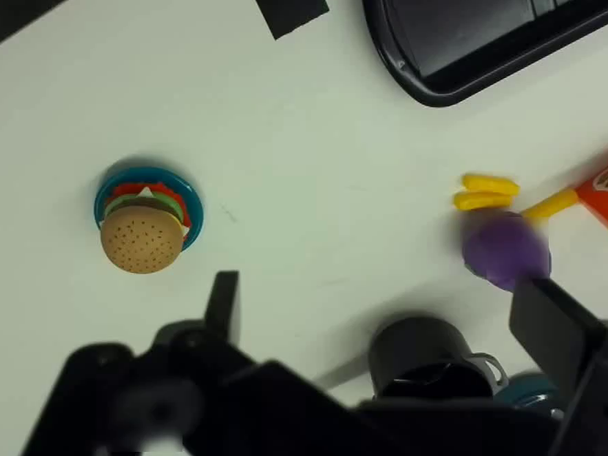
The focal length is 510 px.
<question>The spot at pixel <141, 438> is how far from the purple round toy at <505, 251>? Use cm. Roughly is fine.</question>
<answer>That's roughly 43 cm.</answer>
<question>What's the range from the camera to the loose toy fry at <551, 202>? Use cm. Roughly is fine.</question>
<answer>Maybe 52 cm.</answer>
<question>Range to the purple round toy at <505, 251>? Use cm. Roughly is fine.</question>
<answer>The depth is 48 cm.</answer>
